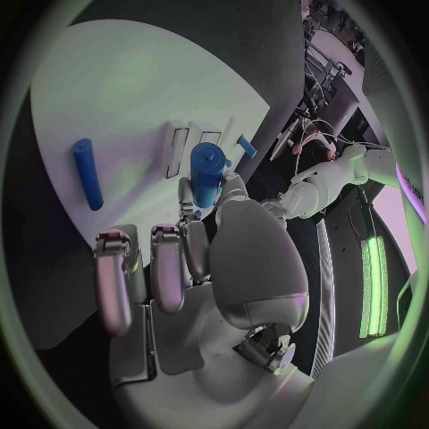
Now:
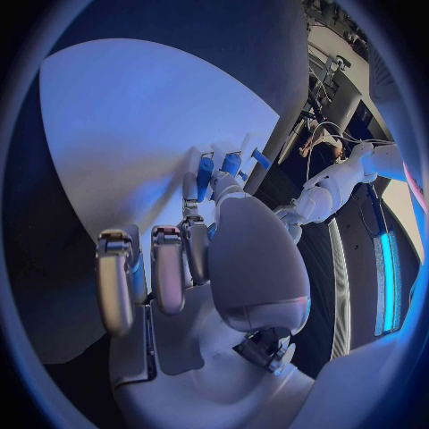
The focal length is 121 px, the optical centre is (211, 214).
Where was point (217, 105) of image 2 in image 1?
[195, 81]
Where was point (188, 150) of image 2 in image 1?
[162, 125]
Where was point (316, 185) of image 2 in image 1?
[304, 180]
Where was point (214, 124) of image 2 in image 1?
[192, 101]
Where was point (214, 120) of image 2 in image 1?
[192, 96]
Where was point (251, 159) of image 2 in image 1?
[237, 146]
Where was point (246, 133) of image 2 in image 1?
[230, 117]
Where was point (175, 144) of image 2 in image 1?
[148, 117]
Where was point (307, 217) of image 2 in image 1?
[292, 211]
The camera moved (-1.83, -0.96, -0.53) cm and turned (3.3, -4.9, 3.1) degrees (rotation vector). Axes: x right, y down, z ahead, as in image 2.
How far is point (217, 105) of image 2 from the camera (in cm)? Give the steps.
In image 1: (195, 81)
Lens distortion: too large to triangulate
Depth by eye ≈ 9.8 cm
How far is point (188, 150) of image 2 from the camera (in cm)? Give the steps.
In image 1: (162, 125)
Lens distortion: too large to triangulate
Depth by eye ≈ 11.0 cm
